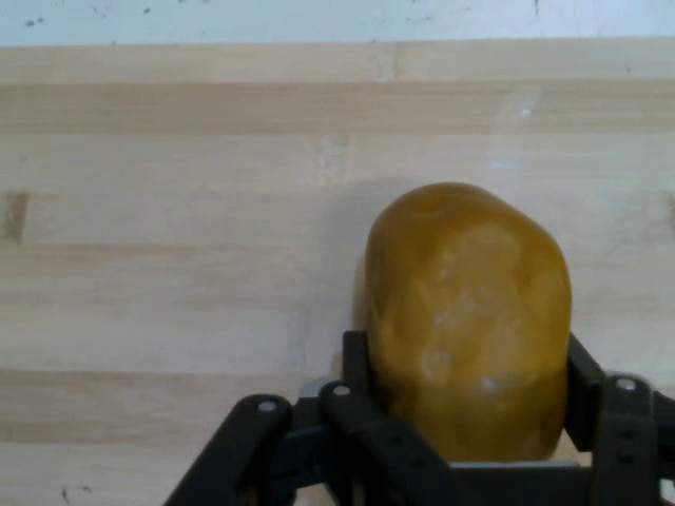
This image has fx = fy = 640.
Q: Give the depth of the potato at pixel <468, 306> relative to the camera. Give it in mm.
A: Around 148 millimetres.
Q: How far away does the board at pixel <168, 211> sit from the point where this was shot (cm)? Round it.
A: It's 25 centimetres away.
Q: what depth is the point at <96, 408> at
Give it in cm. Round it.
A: That's 22 centimetres.
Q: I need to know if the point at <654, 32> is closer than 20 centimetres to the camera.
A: no
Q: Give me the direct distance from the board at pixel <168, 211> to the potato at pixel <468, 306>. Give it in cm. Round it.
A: Roughly 14 centimetres.
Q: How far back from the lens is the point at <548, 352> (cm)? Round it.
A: Somewhere near 15 centimetres.
